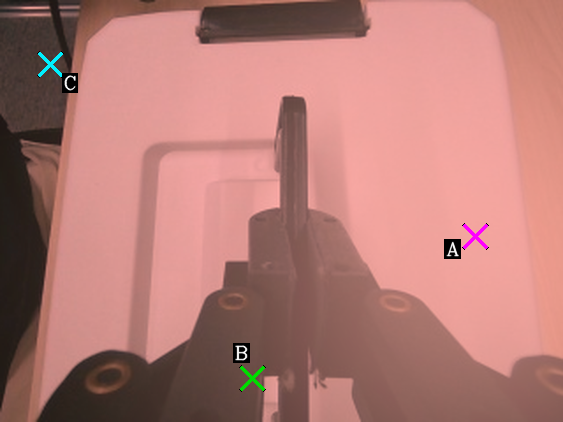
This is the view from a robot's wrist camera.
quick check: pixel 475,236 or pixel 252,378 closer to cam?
pixel 252,378
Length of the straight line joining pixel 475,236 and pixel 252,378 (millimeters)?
102
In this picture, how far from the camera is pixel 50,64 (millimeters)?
1137
